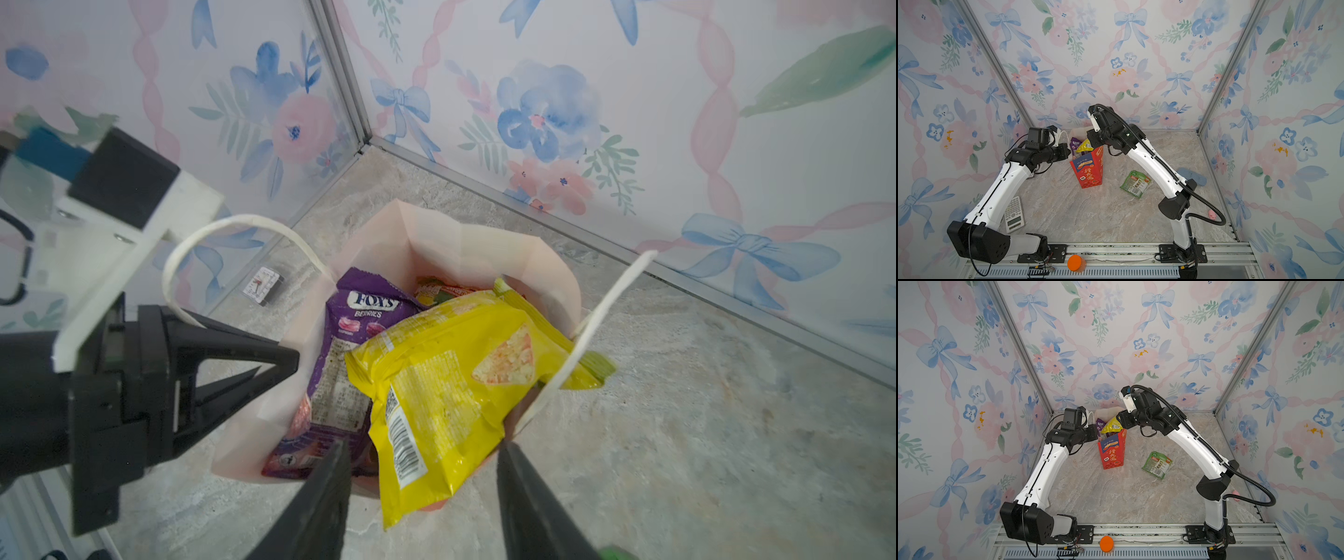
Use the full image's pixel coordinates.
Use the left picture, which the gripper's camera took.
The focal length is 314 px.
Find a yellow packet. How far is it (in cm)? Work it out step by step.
Position in the image: (451, 387)
Opposite edges: (418, 315), (489, 455)
Size in the image = sqrt((489 - 418)**2 + (455 - 315)**2) = 157 px
Real size ~ 9.4 cm
Depth = focal length * real size / size in the image = 314 * 9.4 / 157 = 18.8 cm
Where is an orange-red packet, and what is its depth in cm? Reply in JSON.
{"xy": [439, 288], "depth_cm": 31.6}
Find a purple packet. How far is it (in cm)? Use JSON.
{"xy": [346, 345], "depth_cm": 24.5}
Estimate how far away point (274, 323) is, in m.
0.518
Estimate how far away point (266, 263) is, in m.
0.574
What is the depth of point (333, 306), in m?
0.233
